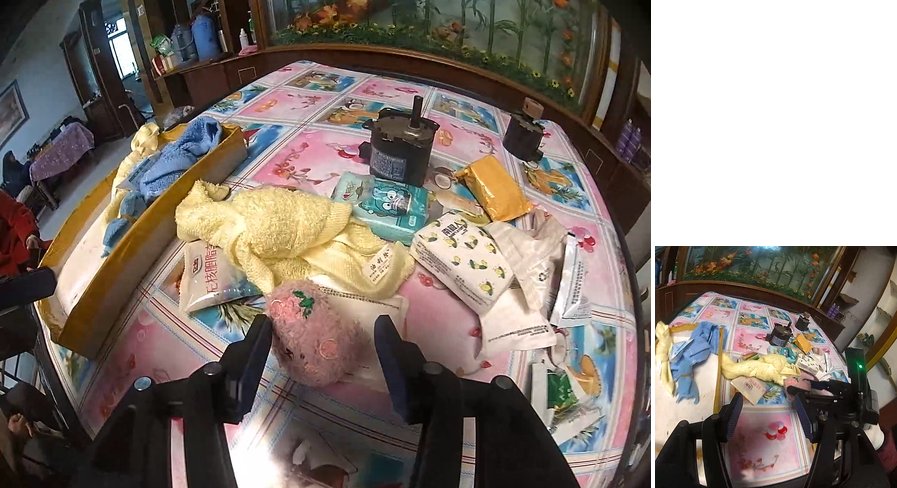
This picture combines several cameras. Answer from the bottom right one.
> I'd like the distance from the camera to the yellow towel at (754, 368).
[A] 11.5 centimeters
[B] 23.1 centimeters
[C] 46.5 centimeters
[B] 23.1 centimeters
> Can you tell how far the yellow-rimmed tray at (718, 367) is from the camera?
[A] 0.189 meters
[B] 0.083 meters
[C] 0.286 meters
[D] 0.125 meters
[A] 0.189 meters
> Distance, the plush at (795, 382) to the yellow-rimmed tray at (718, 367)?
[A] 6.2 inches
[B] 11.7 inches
[A] 6.2 inches
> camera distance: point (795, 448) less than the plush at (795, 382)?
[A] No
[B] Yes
[B] Yes
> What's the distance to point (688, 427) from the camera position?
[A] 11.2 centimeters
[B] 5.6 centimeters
[B] 5.6 centimeters
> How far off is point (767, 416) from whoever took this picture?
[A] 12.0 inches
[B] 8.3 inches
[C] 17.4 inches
[B] 8.3 inches
